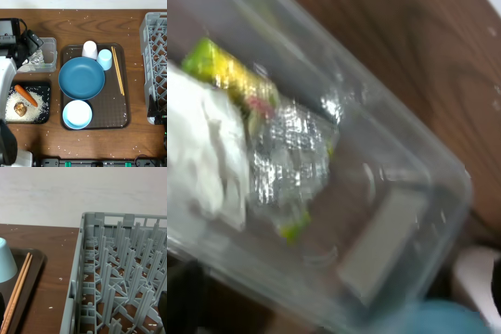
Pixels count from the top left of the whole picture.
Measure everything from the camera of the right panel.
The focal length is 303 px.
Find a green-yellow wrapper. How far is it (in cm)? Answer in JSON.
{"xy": [231, 75], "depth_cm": 21.0}
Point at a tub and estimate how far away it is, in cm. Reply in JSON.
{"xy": [420, 176], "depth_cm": 21.8}
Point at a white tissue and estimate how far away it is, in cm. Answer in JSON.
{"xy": [170, 130], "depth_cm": 19.7}
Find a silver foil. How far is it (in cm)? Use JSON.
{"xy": [290, 152], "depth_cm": 23.7}
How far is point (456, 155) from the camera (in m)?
0.32
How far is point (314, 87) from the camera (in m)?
0.26
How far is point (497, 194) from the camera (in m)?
0.34
